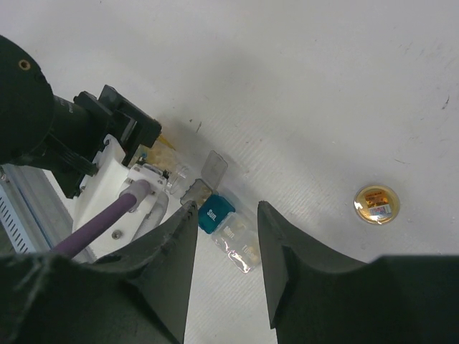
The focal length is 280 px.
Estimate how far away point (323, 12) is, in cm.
32.3
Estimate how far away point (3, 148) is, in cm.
11.9
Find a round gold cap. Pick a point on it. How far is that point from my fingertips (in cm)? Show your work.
Where the fingertips would meet: at (227, 207), depth ≈ 14.9 cm
Round gold cap: at (376, 203), depth ≈ 25.9 cm
Forward = object depth - fingertip depth = 25.9 - 14.9 = 11.0 cm
Right of the fingertips ≈ 13.8 cm
Down from the fingertips ≈ 1.0 cm
Total distance = √(forward² + right² + down²) = √(11.0² + 13.8² + 1.0²) = 17.7 cm
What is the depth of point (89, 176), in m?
0.201
